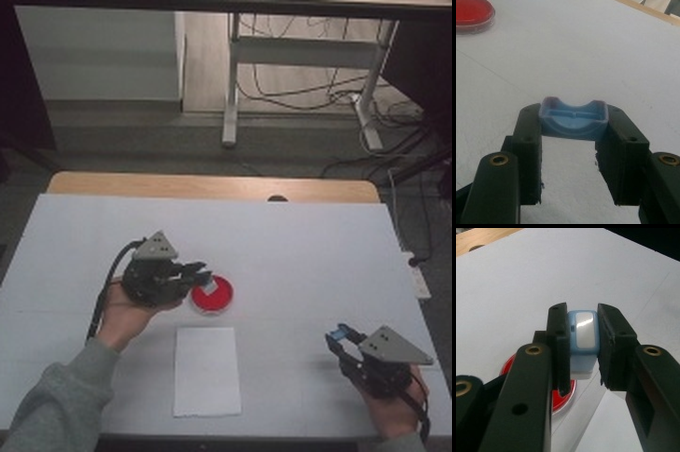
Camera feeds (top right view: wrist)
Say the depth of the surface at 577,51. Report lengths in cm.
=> Approx. 26.7 cm
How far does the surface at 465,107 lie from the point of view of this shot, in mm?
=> Approx. 175 mm
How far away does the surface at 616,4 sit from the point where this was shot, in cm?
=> Approx. 39.0 cm
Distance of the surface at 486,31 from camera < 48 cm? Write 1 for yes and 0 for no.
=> 1
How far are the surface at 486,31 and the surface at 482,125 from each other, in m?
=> Approx. 0.138 m
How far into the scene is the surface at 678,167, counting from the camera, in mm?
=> Approx. 67 mm
